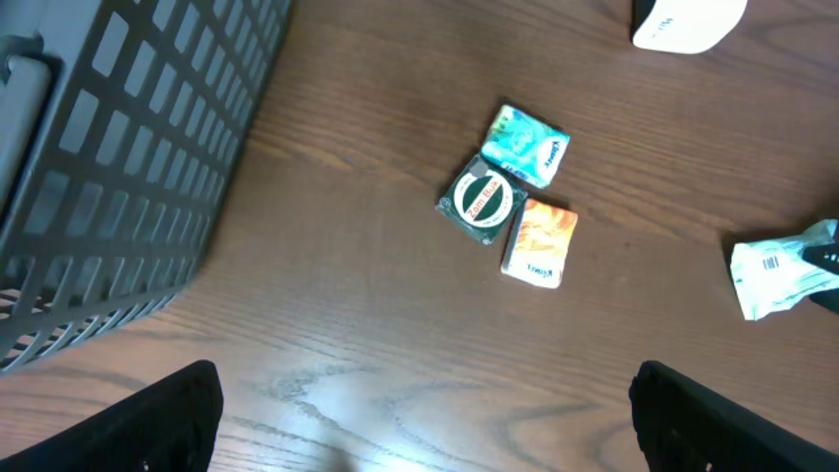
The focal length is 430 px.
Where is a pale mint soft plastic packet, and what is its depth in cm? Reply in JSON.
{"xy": [776, 277], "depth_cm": 42.1}
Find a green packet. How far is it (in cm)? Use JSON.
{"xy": [481, 201], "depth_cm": 40.0}
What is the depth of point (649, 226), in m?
0.440
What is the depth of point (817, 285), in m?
0.412
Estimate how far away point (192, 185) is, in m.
0.309
